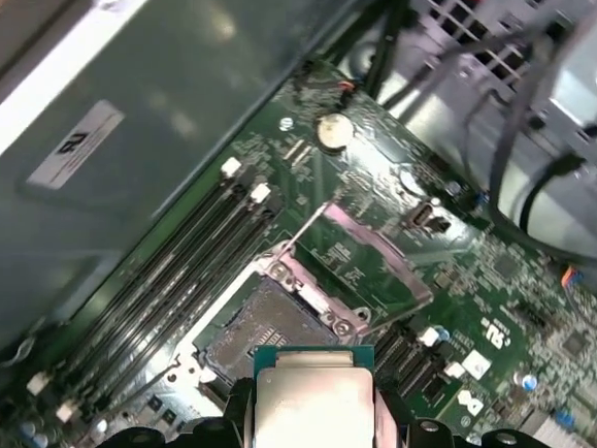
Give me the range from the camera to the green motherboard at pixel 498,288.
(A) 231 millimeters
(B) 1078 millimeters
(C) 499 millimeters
A

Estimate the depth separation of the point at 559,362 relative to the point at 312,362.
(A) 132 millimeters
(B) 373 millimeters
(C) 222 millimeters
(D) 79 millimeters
D

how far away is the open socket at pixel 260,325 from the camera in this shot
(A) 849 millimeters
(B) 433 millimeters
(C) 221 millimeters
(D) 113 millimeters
C

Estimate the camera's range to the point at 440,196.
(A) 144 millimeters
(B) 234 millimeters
B

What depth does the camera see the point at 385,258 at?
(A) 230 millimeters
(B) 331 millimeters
A

